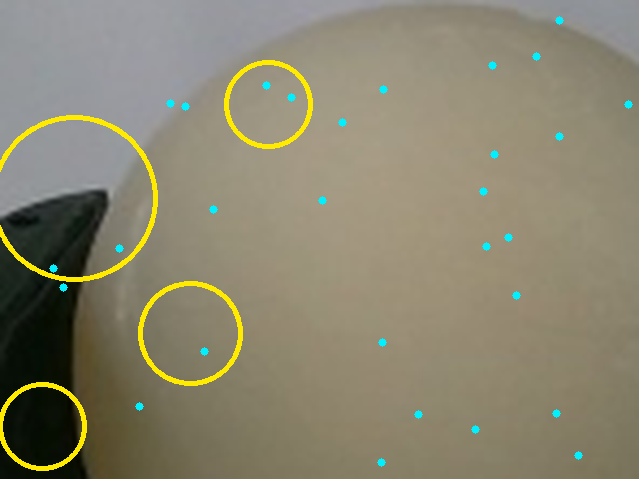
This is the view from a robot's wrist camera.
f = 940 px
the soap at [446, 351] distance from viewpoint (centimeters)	7
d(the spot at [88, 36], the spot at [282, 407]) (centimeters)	12
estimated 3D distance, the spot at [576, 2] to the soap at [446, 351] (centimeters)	12
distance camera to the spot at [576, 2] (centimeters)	17
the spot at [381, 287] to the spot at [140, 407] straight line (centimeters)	2
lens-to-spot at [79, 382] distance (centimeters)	8
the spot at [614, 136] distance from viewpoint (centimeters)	7
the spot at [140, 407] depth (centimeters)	7
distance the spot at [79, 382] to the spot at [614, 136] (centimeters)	5
